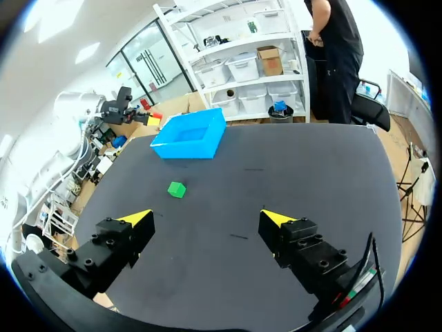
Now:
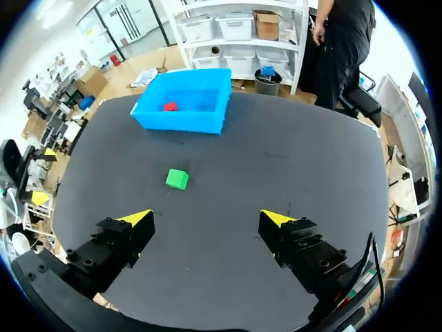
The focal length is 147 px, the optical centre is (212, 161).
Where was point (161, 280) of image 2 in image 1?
[150, 269]
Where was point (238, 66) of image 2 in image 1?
[253, 105]
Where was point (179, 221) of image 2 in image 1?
[173, 221]
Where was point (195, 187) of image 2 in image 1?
[192, 196]
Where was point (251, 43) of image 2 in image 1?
[260, 81]
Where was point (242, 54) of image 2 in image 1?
[254, 94]
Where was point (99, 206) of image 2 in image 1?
[118, 212]
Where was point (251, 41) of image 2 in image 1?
[259, 79]
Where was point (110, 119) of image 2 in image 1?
[137, 151]
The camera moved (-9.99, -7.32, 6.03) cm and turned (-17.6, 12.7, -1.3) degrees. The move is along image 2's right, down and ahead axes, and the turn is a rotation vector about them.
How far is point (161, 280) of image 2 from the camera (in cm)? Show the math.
Same point in image 1: (150, 269)
Lens distortion: too large to triangulate
Estimated depth ≈ 20.2 cm
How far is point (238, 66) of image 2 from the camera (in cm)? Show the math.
Same point in image 1: (253, 105)
Lens distortion: too large to triangulate
Estimated depth ≈ 117.6 cm
